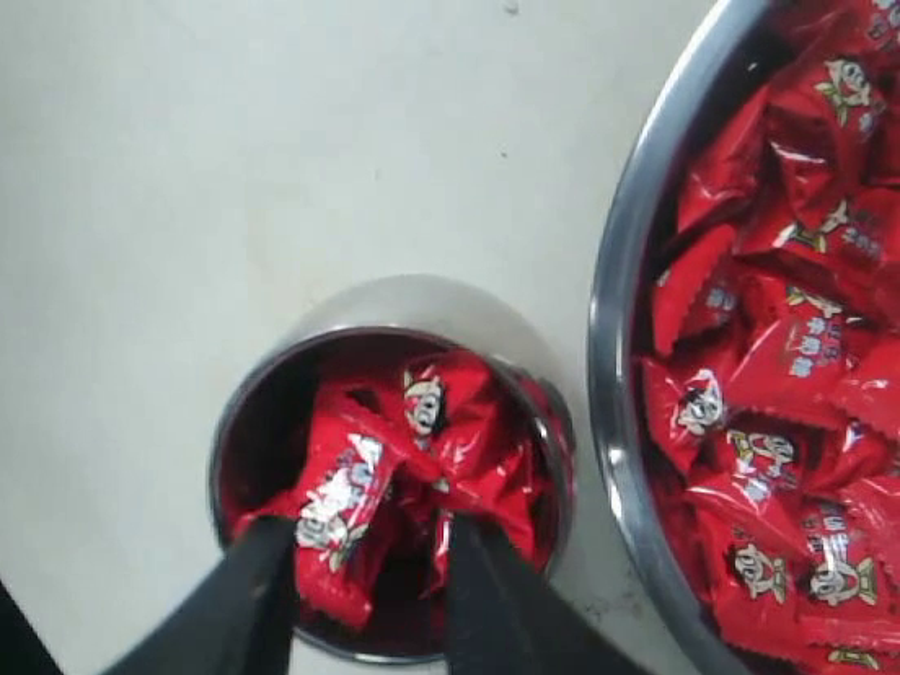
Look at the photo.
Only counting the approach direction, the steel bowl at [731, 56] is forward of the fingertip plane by 69 mm.
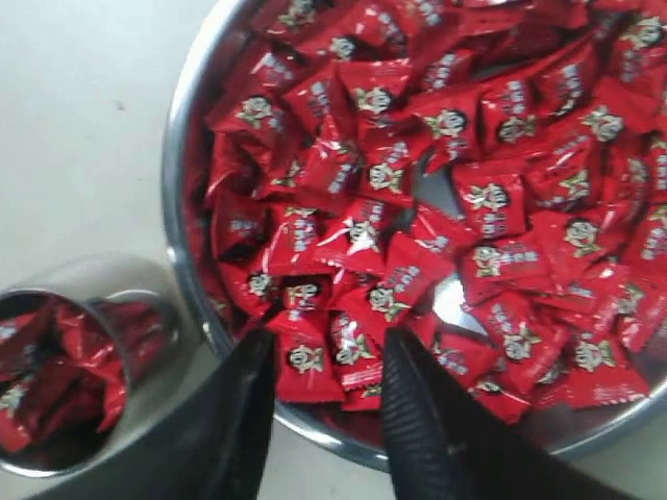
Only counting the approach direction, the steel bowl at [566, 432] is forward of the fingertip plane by 61 mm.
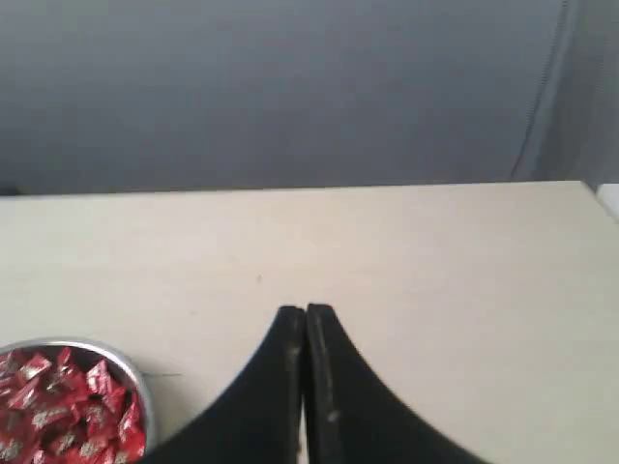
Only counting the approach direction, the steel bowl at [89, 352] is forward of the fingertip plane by 268 mm.
